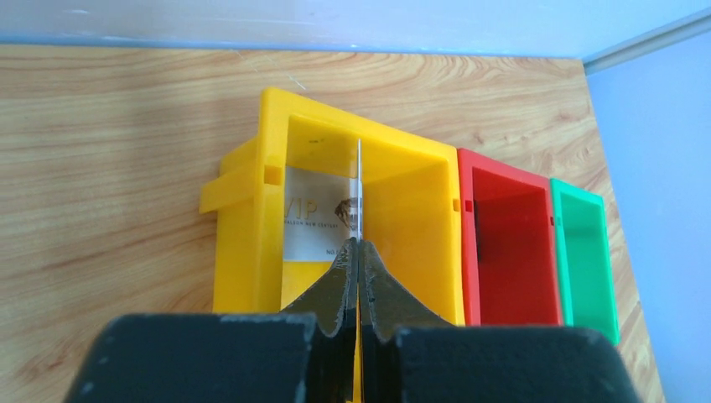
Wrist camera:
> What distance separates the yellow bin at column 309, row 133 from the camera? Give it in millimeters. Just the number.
161
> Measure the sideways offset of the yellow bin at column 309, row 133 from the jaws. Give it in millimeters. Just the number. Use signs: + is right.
-22
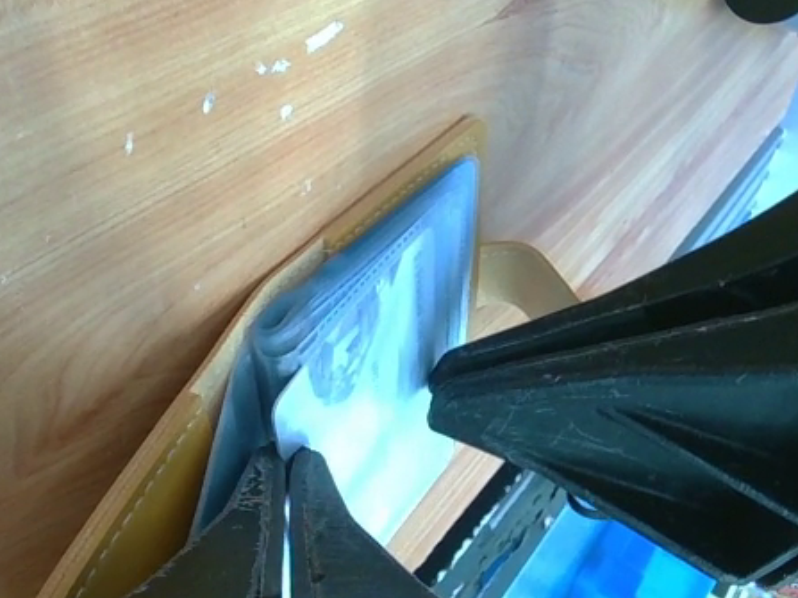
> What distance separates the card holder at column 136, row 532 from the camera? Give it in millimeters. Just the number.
120
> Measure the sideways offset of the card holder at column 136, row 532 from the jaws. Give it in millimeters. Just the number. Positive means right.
-23
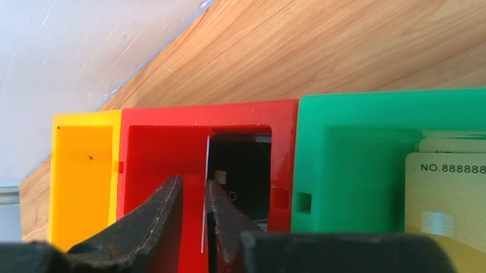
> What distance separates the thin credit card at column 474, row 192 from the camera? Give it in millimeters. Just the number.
119
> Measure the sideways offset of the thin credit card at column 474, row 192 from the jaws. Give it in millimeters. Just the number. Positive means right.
102
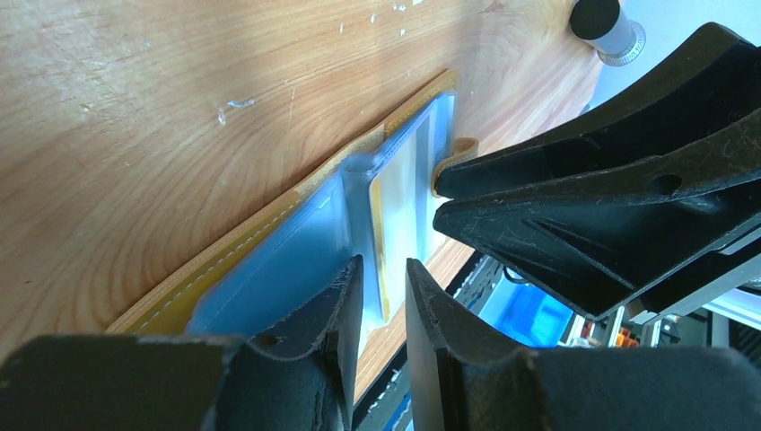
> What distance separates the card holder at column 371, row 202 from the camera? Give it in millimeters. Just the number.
135
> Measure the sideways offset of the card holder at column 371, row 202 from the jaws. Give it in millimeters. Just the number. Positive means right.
-4
